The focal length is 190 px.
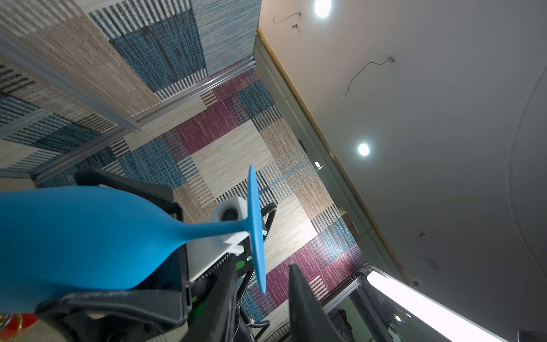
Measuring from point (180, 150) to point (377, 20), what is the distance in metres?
1.609

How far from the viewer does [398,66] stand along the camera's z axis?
1.411 m

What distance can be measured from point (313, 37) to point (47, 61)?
215.2cm

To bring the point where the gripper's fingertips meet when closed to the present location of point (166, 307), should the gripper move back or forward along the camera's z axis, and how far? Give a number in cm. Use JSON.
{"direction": "forward", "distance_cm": 4.3}

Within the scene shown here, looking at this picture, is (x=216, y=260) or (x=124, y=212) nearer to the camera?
(x=124, y=212)

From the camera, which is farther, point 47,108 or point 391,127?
point 391,127

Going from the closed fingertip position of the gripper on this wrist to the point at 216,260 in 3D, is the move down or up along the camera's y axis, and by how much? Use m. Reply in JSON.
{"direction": "down", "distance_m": 0.033}

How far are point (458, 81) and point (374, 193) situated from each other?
4.747ft

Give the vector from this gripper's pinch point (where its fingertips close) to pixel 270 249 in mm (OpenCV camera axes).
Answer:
(32, 283, 714)

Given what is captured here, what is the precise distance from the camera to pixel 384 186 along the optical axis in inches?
83.92

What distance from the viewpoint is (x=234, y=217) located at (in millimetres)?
180

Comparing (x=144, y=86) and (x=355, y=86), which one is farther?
(x=355, y=86)

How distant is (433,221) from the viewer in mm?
1804

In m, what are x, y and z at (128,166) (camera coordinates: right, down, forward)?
(-0.544, 0.003, 0.777)

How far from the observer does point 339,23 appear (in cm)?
166.5

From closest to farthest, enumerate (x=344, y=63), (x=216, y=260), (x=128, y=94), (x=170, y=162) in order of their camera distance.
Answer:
(x=216, y=260) < (x=128, y=94) < (x=170, y=162) < (x=344, y=63)

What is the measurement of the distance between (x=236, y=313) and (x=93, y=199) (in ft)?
0.344

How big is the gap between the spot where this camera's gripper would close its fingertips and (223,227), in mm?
36

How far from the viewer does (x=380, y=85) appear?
1611 mm

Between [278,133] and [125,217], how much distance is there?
780 millimetres

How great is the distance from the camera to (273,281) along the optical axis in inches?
31.46

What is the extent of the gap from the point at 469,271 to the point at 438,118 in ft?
4.659

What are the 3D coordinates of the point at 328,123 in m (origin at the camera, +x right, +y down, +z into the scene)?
(0.854, -0.510, 2.467)

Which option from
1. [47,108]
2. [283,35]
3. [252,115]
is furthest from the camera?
[283,35]

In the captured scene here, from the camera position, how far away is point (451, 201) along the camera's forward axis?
156.3 cm

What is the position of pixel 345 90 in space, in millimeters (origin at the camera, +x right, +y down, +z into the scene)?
(852, -722, 1959)

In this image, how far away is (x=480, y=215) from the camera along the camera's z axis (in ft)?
4.668
